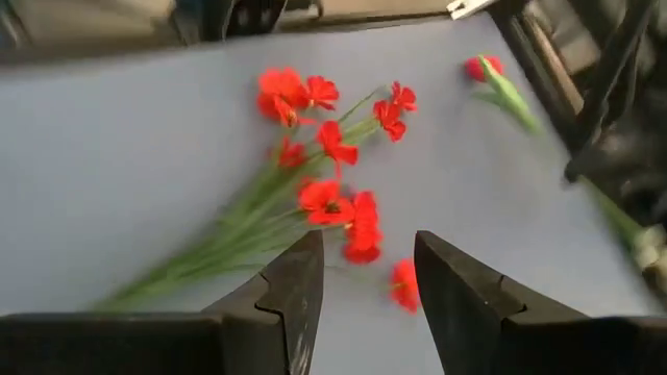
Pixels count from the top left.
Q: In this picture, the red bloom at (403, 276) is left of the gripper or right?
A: right
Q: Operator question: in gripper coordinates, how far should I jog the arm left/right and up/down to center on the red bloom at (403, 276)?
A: 37 mm to the right, 90 mm down
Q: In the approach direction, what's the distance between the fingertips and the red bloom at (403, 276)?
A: about 111 mm
